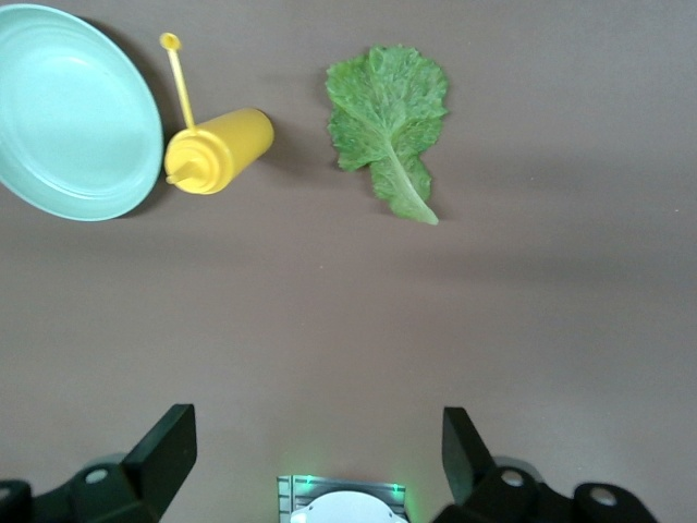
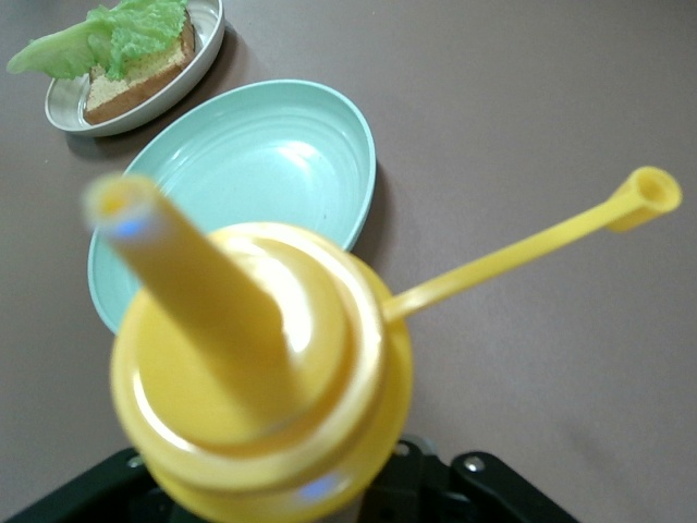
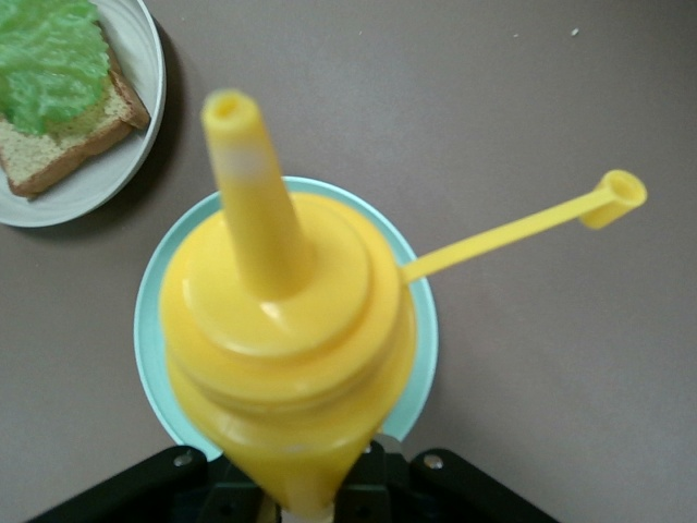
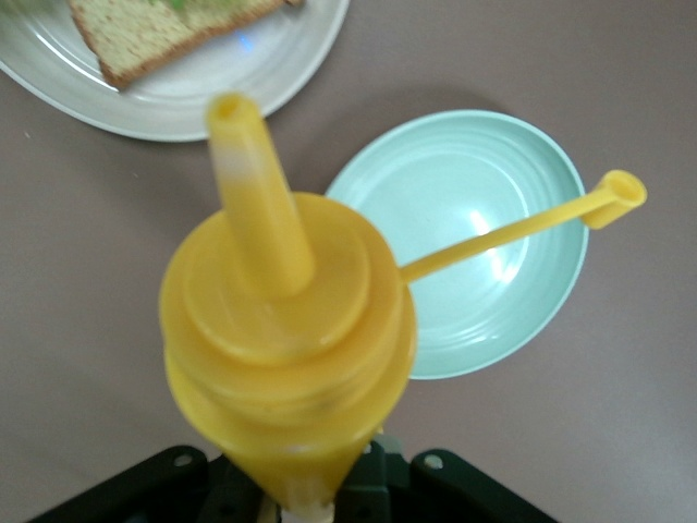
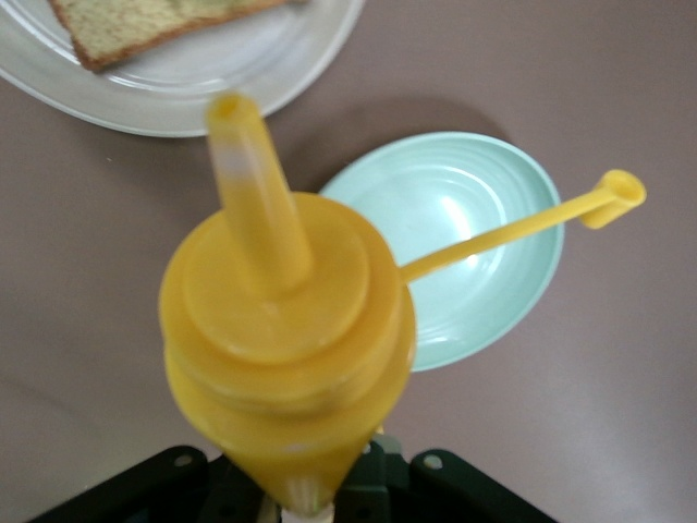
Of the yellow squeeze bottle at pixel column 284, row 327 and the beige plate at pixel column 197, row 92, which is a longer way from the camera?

the beige plate

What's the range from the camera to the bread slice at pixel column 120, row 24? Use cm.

18.9 cm

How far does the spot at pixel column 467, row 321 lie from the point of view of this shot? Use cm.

35.1 cm

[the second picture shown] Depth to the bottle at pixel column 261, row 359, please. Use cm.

8.8 cm

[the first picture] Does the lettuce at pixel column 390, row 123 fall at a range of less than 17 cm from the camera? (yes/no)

no

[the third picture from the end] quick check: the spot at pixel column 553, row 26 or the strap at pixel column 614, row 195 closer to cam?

the strap at pixel column 614, row 195

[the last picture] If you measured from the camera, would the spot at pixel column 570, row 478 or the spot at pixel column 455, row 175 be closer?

the spot at pixel column 455, row 175

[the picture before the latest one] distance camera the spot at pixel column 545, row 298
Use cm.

32.1 cm

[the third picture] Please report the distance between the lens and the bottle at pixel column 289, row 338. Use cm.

6.4 cm

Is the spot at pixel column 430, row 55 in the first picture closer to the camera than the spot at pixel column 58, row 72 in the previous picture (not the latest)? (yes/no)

no

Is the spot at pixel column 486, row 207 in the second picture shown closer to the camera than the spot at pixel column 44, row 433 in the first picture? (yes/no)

yes

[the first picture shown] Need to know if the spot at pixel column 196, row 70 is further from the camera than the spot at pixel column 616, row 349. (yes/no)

no

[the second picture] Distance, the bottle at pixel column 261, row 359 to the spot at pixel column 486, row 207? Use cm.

17.2 cm

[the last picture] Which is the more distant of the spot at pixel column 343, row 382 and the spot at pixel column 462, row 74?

the spot at pixel column 462, row 74

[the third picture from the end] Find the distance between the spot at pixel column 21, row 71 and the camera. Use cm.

27.1 cm

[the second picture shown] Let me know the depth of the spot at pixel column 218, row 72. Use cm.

37.7 cm

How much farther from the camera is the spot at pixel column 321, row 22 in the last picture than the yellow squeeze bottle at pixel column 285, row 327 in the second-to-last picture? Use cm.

10.1 cm

